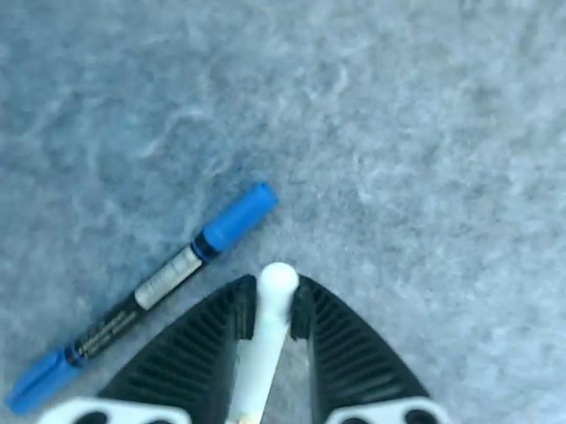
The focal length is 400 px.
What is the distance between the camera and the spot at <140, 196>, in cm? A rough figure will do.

About 13 cm.

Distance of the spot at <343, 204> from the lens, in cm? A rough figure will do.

About 13 cm.

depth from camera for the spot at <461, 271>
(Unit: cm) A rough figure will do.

About 14 cm.

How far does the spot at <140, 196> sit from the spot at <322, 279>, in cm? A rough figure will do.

About 7 cm.

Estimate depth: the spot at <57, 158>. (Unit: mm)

About 125 mm.

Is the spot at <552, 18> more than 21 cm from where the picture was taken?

No.

